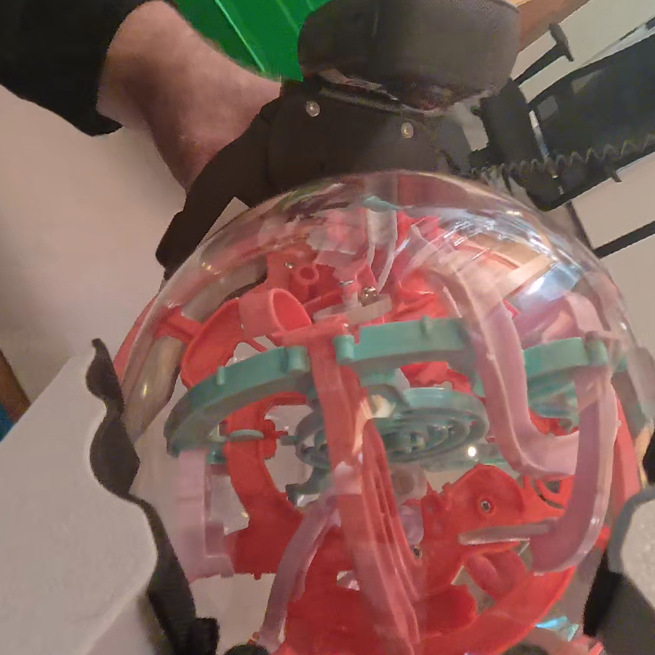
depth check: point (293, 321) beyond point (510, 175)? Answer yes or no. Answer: no
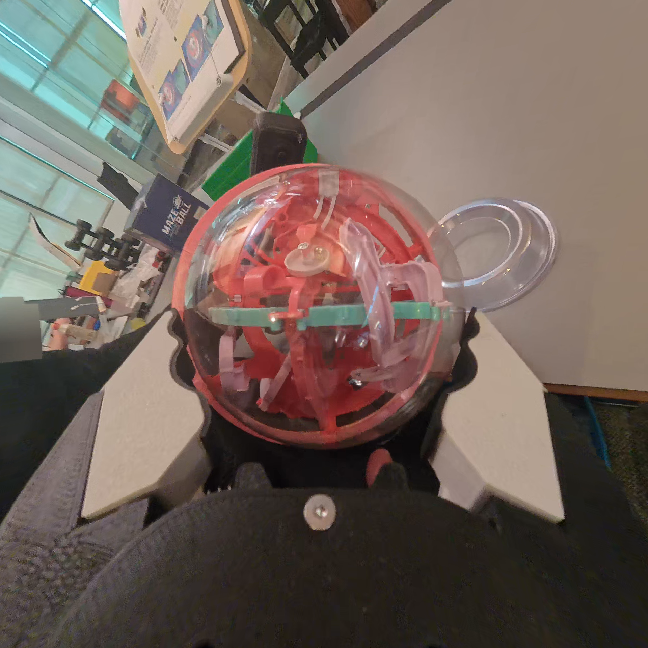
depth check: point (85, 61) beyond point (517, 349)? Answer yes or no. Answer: yes
